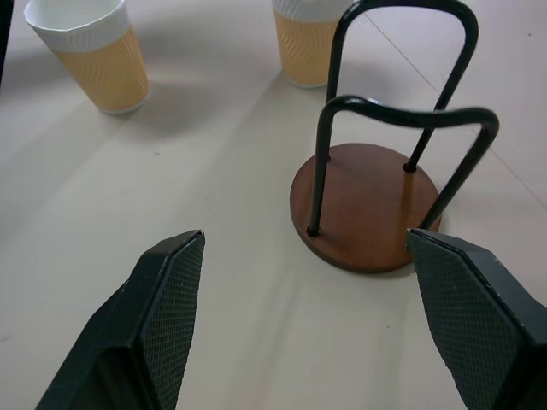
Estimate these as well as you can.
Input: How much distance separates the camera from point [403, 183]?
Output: 24.6cm
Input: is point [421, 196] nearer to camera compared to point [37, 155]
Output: yes
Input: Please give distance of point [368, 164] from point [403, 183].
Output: 2.9cm
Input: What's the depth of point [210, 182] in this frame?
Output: 26.1cm
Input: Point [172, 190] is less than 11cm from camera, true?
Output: no
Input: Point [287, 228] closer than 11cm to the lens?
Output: no
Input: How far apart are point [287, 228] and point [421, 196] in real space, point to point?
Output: 9.9cm
